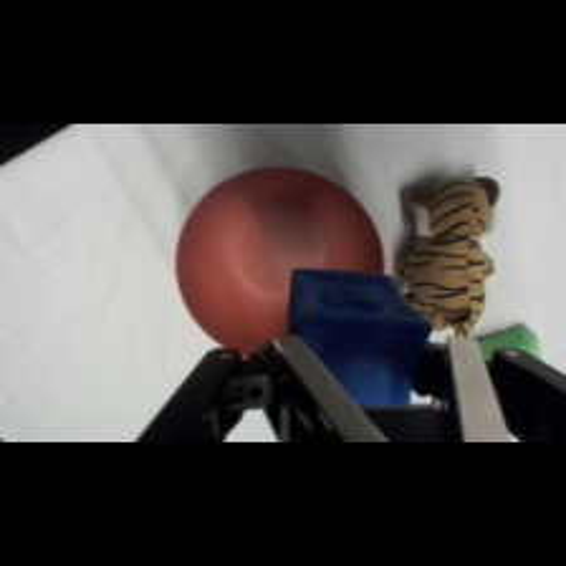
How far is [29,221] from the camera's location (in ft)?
0.99

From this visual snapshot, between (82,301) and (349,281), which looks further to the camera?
(82,301)

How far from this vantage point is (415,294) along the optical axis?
0.27 metres

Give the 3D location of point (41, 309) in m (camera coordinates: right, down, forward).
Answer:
(-0.269, 0.025, 0.339)

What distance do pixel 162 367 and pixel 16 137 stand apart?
26.6 cm

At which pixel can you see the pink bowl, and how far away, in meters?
(258,258), 0.309 meters

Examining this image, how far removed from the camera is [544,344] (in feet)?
1.12

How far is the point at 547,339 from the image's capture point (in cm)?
34.0

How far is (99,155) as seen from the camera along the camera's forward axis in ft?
0.91

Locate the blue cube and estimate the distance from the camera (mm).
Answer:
(357,332), 122 mm

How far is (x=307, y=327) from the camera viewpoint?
4.78 inches

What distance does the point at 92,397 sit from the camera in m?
0.39

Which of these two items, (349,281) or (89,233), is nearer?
(349,281)

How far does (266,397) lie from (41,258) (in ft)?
1.08

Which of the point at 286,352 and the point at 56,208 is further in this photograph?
the point at 56,208

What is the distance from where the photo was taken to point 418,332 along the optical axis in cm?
12.4

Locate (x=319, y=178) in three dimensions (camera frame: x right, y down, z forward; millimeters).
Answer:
(26, -80, 225)

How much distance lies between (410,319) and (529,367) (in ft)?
0.13

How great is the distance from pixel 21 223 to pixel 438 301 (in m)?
0.40

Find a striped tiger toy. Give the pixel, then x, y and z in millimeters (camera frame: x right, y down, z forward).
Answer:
(451,253), at (132, -26, 241)
